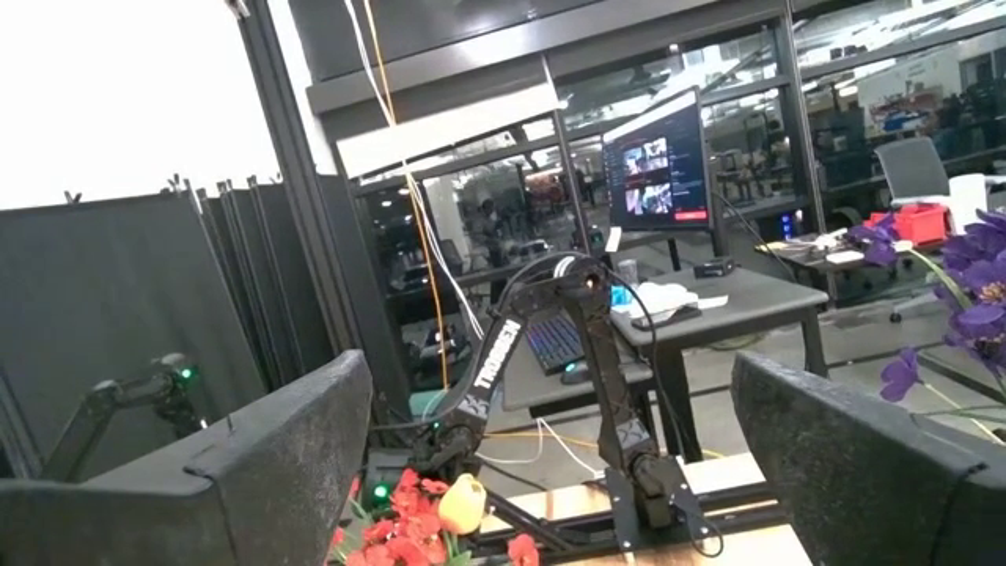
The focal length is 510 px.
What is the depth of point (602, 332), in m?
0.671
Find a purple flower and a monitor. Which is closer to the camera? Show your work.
Purple flower: at (899, 374), depth ≈ 31.0 cm
Monitor: at (654, 147), depth ≈ 129.8 cm
Comparison: 31.0 < 129.8
Answer: purple flower
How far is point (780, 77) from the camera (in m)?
3.414
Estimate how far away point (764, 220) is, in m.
3.539
